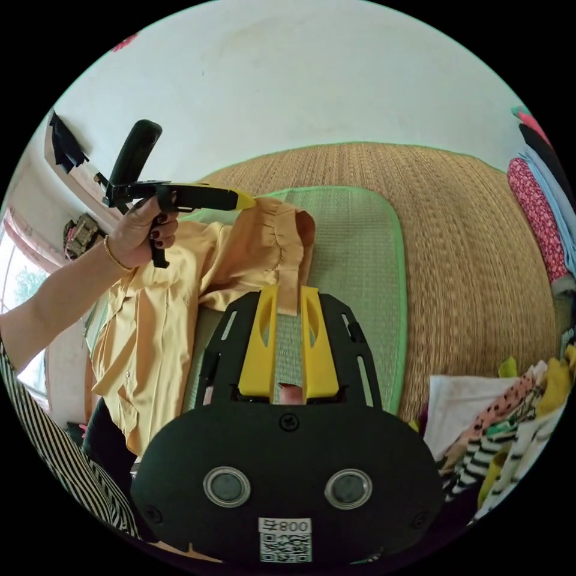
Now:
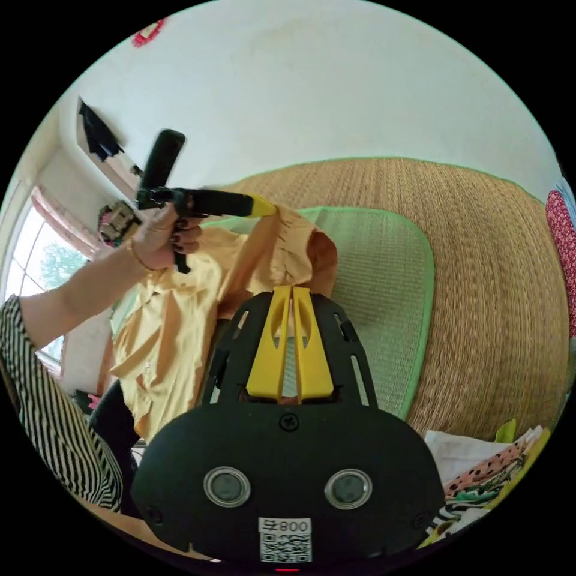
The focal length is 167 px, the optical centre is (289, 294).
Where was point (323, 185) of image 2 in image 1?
[288, 170]
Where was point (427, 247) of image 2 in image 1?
[392, 212]
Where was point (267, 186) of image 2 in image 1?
[233, 178]
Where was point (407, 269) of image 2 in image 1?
[376, 232]
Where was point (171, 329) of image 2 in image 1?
[147, 330]
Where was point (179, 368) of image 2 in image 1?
[160, 369]
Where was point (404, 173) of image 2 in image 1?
[365, 154]
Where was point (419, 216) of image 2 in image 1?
[381, 188]
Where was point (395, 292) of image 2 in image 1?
[368, 253]
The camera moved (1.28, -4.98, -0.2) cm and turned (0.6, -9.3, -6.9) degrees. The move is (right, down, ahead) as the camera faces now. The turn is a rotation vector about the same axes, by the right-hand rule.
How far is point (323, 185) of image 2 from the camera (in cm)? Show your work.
Same point in image 1: (288, 170)
Lens distortion: too large to triangulate
Estimated depth ≈ 49.7 cm
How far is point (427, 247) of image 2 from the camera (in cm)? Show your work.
Same point in image 1: (392, 212)
Lens distortion: too large to triangulate
Estimated depth ≈ 26.3 cm
